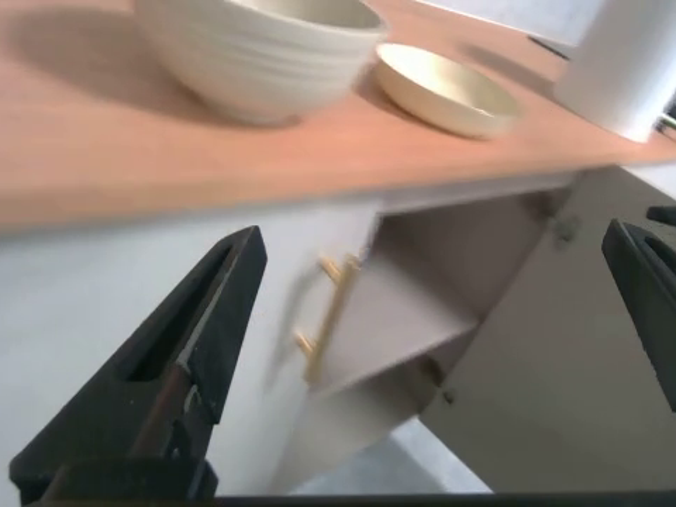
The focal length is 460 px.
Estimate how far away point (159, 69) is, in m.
0.275
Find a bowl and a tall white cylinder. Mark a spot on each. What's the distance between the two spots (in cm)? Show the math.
Bowl: pixel (271, 57), depth: about 21.6 cm
Tall white cylinder: pixel (647, 40), depth: about 50.7 cm
Offset across the image: about 36.8 cm
Depth offset = 50.7 - 21.6 = 29.1 cm
Straight-line distance = sqrt(offset across the image^2 + depth offset^2) = sqrt(36.8^2 + 29.1^2) = 46.9 cm
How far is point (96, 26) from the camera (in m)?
0.293
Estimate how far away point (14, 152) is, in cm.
17.3
